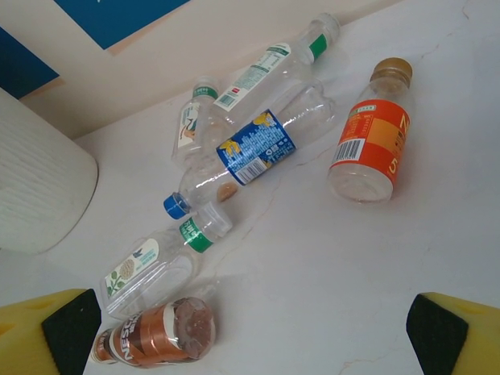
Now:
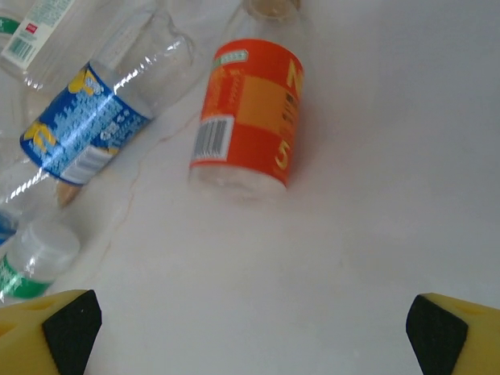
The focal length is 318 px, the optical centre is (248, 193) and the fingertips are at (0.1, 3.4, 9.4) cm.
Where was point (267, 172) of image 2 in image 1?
[383, 172]
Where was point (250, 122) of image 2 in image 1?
[375, 142]
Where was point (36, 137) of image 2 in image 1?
[228, 148]
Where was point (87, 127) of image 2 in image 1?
[260, 144]
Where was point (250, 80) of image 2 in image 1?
[376, 120]
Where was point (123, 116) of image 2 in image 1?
[283, 142]
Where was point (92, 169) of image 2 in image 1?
[253, 174]
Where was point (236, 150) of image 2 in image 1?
[365, 156]
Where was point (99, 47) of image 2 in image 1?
[274, 103]
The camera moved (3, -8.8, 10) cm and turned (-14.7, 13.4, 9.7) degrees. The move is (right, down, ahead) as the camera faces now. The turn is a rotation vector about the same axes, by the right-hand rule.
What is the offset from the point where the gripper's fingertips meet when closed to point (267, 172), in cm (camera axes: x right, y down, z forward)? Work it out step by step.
Same point in image 1: (383, 172)
Lens distortion: small
Without the rotation = (383, 172) rotated by (14.7, -13.4, -9.7) degrees = (295, 75)
Shift in y = 75 - 172 = -97 px
Pixels from centre = 75 - 193 = -118 px
Depth = (focal length * move down - pixels from centre * move ahead) / shift = (318 * (-8.8) - (-118) * 10) / (-97) = (-2798.4 - (-1180)) / (-97) = -1618.4 / (-97) = 16.7 cm
Right of the camera = (x - centre x) * depth / focal length = (267 - 248) * 16.7 / 318 = 1.0 cm
Down from the camera = (y - centre y) * depth / focal length = (172 - 193) * 16.7 / 318 = -1.1 cm
From the fingertips = (right, down, depth) - fingertips = (1.0, -1.1, 16.7) - (0.1, 3.4, 9.4) = (0.9, -4.5, 7.3) cm
If I closed now, would that point be between the fingertips? no
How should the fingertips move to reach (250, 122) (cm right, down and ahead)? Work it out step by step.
Same point in image 1: (375, 142)
Lens distortion: small
Without the rotation = (375, 142) rotated by (14.7, -13.4, -9.7) degrees = (284, 43)
Shift in y = 43 - 122 = -79 px
Pixels from centre = 43 - 193 = -150 px
Depth = (focal length * move down - pixels from centre * move ahead) / shift = (318 * (-8.8) - (-150) * 10) / (-79) = (-2798.4 - (-1500)) / (-79) = -1298.4 / (-79) = 16.4 cm
Right of the camera = (x - centre x) * depth / focal length = (250 - 248) * 16.4 / 318 = 0.1 cm
Down from the camera = (y - centre y) * depth / focal length = (122 - 193) * 16.4 / 318 = -3.7 cm
From the fingertips = (right, down, depth) - fingertips = (0.1, -3.7, 16.4) - (0.1, 3.4, 9.4) = (0.0, -7.1, 7.0) cm
If I closed now, would that point be between the fingertips? no
